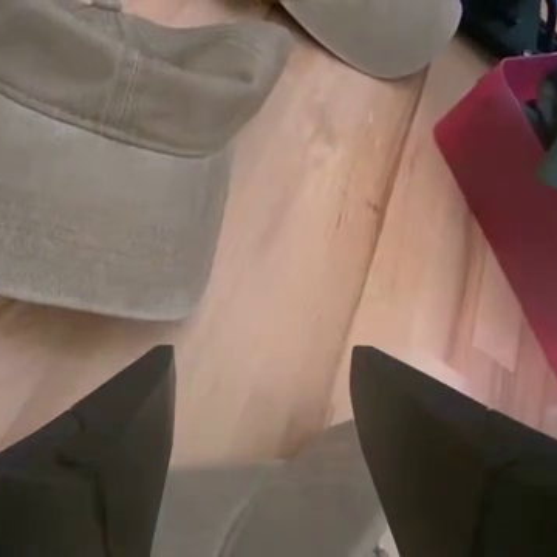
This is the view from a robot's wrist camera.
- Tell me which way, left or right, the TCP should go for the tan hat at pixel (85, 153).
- Left
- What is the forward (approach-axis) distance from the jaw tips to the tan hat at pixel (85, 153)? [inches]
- ~4.5 in
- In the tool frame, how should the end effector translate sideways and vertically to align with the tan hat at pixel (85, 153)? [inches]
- 2.6 in to the left / 1.3 in up
